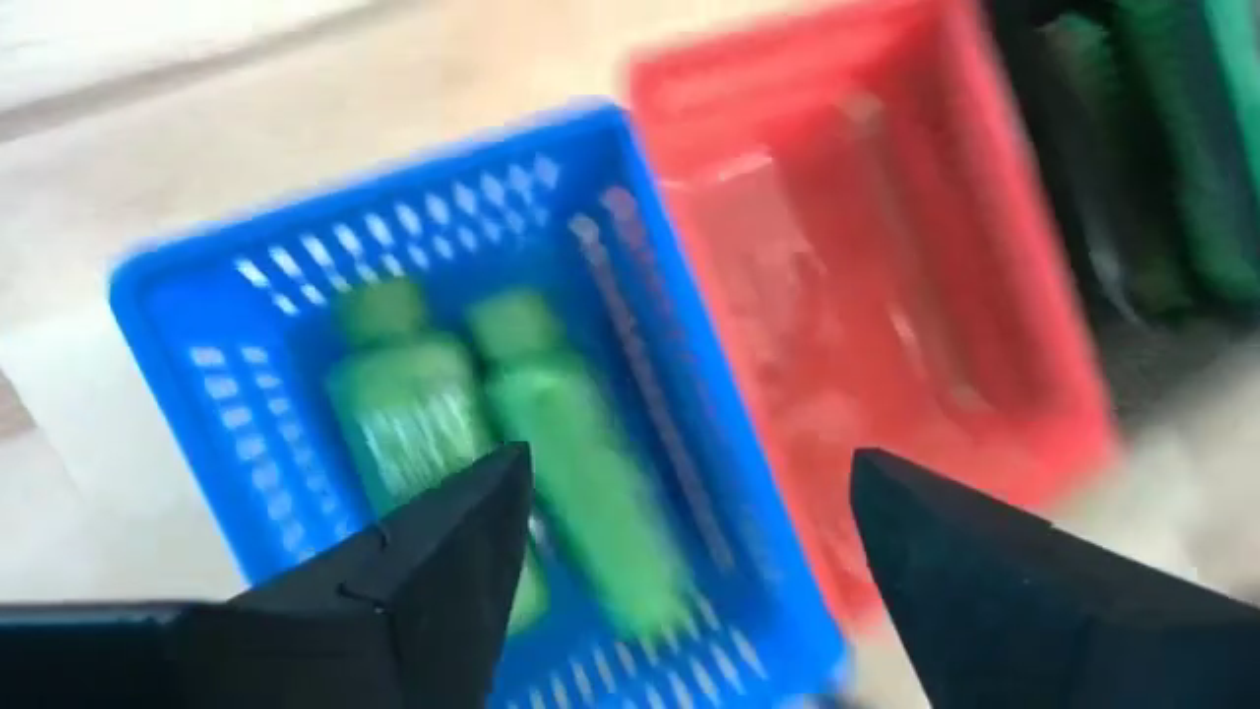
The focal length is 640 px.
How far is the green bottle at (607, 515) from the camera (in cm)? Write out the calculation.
Actual span ≈ 10.7 cm
Endpoints: (491, 297), (670, 633)
Apparent span = sqrt((670 - 491)^2 + (633 - 297)^2) = 381 px
Distance from the camera = focal length * actual span / apparent span = 640 * 10.7 / 381 = 18.0 cm
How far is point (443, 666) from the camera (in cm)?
7.1
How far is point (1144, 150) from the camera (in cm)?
24.6
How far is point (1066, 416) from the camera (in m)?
0.199
